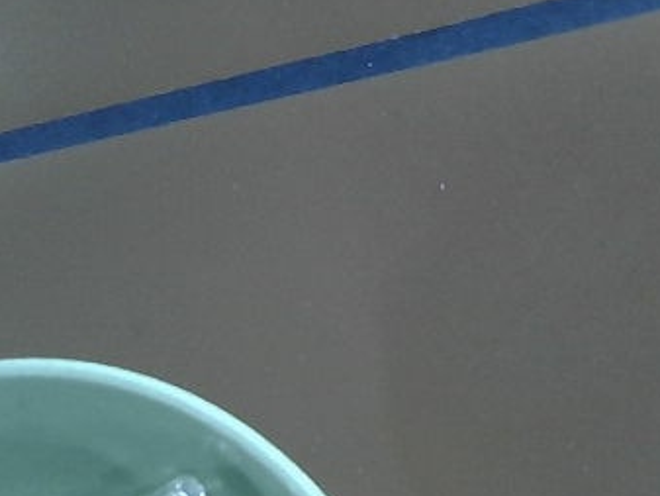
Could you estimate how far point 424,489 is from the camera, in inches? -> 9.9 in
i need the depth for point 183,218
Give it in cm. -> 28.3 cm
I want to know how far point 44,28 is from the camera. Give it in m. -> 0.305 m
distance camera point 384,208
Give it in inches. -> 10.3 in
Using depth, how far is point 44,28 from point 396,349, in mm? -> 160 mm
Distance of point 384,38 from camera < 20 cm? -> No
